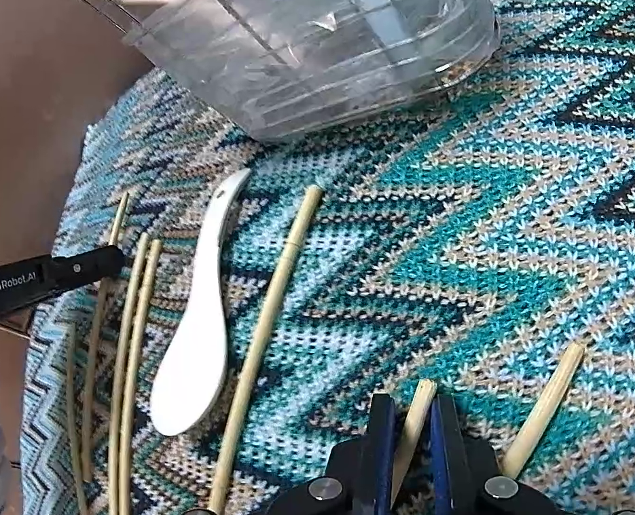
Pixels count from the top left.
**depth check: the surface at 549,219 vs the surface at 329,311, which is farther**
The surface at 329,311.

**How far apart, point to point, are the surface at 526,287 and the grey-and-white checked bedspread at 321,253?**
No grey-and-white checked bedspread in view.

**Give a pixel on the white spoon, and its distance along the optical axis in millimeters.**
199,339, 175 millimetres

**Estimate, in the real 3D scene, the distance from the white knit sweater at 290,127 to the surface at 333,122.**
Not found.

